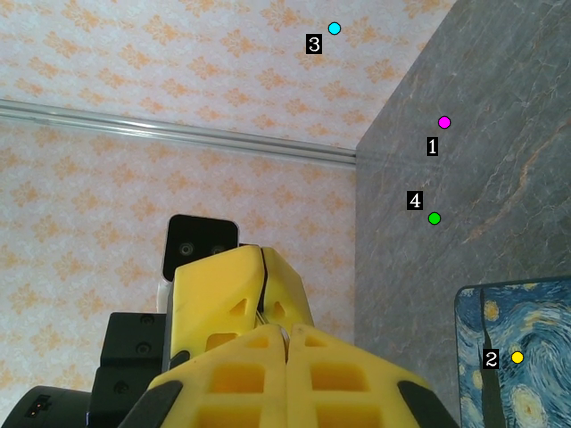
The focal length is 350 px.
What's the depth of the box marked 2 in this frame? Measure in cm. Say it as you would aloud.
Twenty centimetres.
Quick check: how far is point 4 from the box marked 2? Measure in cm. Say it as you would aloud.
Twenty-six centimetres.
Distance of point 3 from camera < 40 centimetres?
Nope.
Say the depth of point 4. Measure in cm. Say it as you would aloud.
Forty-four centimetres.
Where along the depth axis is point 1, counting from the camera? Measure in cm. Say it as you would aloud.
Forty-four centimetres.
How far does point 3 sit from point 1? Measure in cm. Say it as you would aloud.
Twenty-three centimetres.
